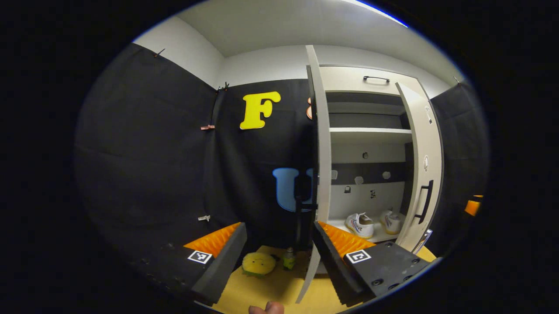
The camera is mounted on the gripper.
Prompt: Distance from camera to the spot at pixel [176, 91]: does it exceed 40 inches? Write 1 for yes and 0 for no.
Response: 0

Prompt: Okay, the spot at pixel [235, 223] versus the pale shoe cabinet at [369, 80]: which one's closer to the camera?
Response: pale shoe cabinet at [369, 80]

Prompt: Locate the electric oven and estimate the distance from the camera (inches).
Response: Not in this picture.

